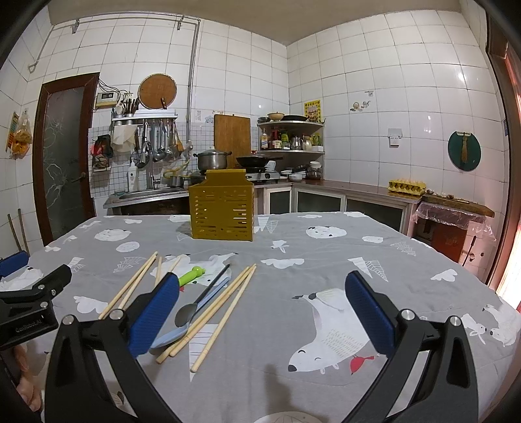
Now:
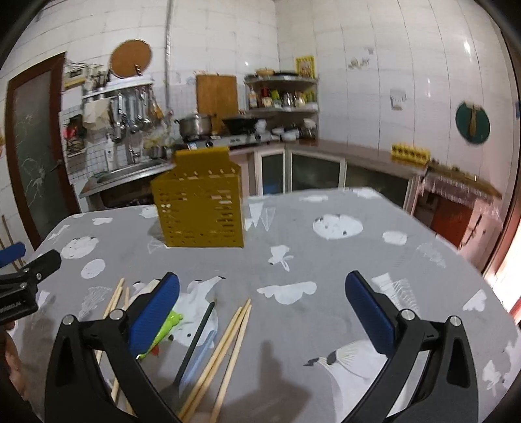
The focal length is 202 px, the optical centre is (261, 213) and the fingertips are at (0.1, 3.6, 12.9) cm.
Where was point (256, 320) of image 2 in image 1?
[258, 275]
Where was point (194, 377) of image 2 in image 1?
[209, 302]
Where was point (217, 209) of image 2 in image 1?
[234, 210]
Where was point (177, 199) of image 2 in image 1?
[206, 201]
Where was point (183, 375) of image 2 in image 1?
[201, 300]
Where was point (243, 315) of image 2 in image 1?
[249, 271]
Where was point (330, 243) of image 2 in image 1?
[318, 240]
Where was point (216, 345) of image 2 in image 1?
[227, 286]
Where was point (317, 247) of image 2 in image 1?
[308, 242]
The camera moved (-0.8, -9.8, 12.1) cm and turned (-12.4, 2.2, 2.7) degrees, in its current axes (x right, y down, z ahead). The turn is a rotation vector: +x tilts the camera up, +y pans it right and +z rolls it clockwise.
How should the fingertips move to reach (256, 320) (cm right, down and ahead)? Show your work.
Match in image 1: (258, 275)
Lens distortion: too large to triangulate
Depth by eye ≈ 21.7 cm
Right of the camera ≈ -0.6 cm
Down from the camera ≈ 12.7 cm
Offset = (right, down, depth) − fingertips = (-0.6, 12.7, 21.7) − (0.1, 3.6, 12.9) = (-0.7, 9.1, 8.8) cm
Between the fingers? no
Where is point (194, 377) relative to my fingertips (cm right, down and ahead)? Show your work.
Match in image 1: (209, 302)
Lens distortion: too large to triangulate
Depth by eye ≈ 14.4 cm
Right of the camera ≈ -6.8 cm
Down from the camera ≈ 16.6 cm
Offset = (right, down, depth) − fingertips = (-6.8, 16.6, 14.4) − (0.1, 3.6, 12.9) = (-6.9, 13.0, 1.5) cm
Between the fingers? no
